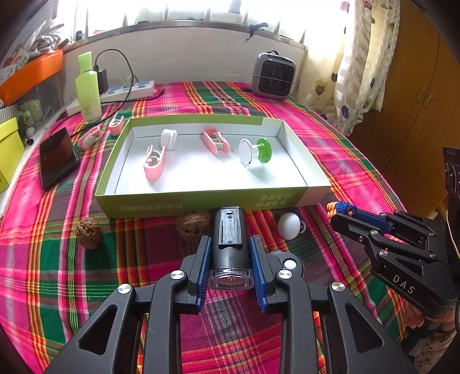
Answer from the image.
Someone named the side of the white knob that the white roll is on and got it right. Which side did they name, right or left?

Left.

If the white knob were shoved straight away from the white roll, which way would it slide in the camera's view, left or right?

Right.

